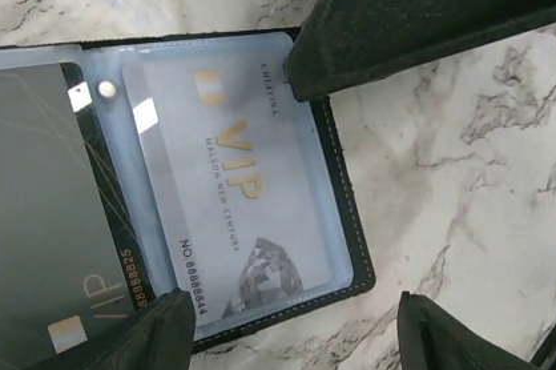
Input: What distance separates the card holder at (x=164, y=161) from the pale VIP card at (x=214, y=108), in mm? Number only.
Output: 25
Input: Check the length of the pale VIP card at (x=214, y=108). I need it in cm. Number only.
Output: 9.0
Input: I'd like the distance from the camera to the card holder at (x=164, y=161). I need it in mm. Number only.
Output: 164
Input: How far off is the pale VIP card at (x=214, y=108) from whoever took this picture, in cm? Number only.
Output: 17.3
